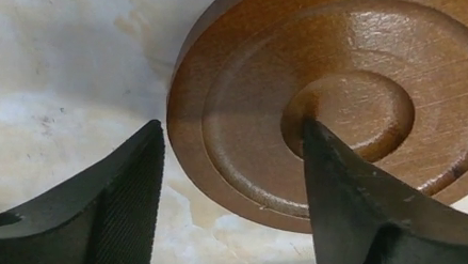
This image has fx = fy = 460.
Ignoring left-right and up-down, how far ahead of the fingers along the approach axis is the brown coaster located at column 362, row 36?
0.6 centimeters.

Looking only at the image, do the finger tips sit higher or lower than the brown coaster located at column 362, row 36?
Lower.

